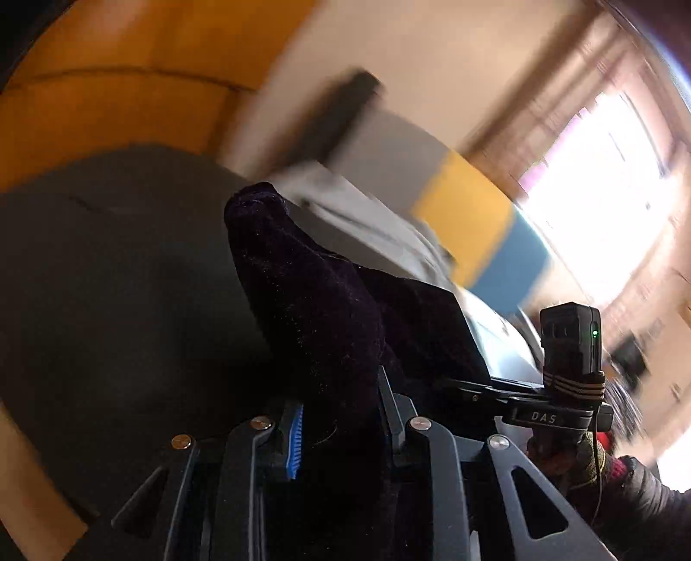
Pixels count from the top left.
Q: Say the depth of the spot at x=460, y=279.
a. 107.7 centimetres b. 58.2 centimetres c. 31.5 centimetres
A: a
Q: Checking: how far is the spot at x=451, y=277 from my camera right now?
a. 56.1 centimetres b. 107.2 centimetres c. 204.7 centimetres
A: b
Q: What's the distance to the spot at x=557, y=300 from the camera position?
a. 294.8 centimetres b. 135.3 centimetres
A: b
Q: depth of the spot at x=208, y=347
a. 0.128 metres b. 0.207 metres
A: b
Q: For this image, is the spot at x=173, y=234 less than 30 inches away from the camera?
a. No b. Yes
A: b
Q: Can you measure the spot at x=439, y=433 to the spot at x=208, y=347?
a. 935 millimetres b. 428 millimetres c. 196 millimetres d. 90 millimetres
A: c
